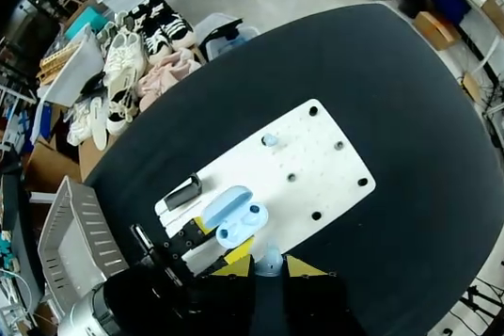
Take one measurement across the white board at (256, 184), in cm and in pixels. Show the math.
Real size ~ 15.9 cm
Edges: (232, 147), (296, 244)
Size in pixels = sqrt((296 - 232)**2 + (244 - 147)**2) = 116 px
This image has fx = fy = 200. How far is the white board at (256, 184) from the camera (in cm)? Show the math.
Distance from the camera = focal length * real size / size in pixels = 200 * 15.9 / 116 = 27.4 cm
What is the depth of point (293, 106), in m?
0.280
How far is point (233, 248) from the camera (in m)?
0.171
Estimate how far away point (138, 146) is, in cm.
29.4
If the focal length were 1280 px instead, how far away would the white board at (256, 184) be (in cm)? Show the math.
Distance from the camera = focal length * real size / size in pixels = 1280 * 15.9 / 116 = 175.4 cm
